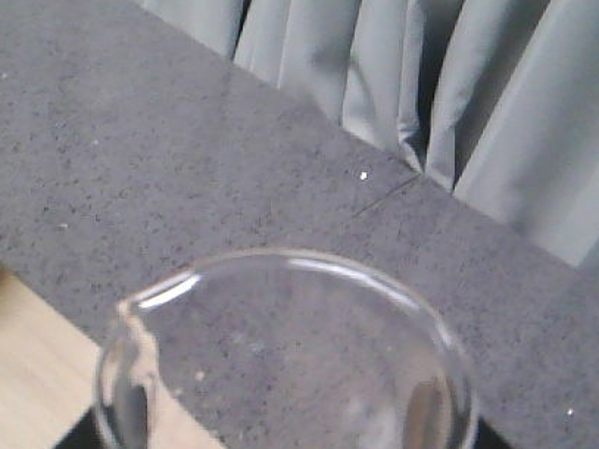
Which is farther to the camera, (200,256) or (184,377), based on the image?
(200,256)

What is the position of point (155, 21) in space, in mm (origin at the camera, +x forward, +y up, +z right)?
(660, 184, -131)

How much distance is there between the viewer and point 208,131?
1.730 feet

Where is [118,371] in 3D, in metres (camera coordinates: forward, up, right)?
(0.098, -0.020, -0.025)

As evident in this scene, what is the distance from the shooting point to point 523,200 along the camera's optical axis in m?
0.536

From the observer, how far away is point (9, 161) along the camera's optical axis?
0.430m

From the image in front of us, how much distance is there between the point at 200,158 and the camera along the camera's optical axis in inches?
19.47

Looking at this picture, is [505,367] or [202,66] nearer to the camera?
[505,367]

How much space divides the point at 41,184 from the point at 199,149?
120mm

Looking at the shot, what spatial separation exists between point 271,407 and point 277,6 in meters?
0.512

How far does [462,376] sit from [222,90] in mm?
510

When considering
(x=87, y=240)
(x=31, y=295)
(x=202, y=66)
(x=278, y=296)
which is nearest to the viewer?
(x=278, y=296)

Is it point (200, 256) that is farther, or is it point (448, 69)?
point (448, 69)

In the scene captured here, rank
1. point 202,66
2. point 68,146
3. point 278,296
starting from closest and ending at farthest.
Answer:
point 278,296 → point 68,146 → point 202,66

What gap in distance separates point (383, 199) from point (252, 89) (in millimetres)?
161

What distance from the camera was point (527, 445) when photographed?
0.365 metres

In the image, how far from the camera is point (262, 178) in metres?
0.496

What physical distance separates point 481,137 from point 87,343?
0.335 meters

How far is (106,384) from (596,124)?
1.553 feet

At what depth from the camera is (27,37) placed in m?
0.564

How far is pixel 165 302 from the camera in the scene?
106 millimetres

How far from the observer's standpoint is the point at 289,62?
23.52 inches

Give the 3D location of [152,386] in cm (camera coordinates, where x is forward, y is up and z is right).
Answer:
(10.8, -2.5, -2.2)
